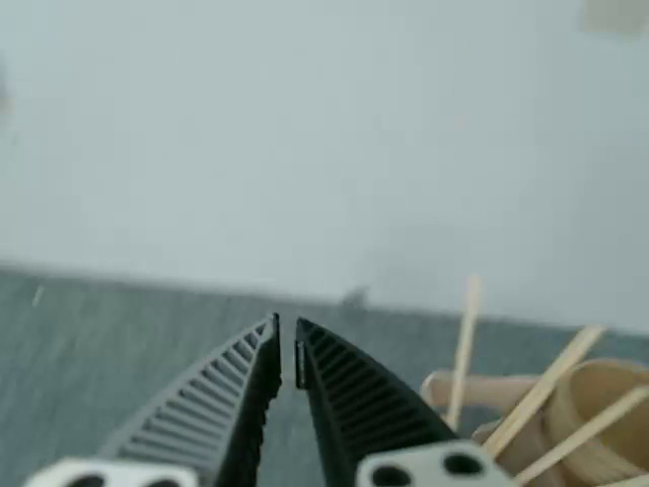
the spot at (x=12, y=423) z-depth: 369 mm
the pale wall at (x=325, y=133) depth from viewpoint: 448 mm
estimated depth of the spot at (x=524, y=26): 373 mm
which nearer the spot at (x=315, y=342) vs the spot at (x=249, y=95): the spot at (x=315, y=342)
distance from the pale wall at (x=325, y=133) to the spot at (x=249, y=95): 79 mm
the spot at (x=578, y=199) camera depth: 476 mm
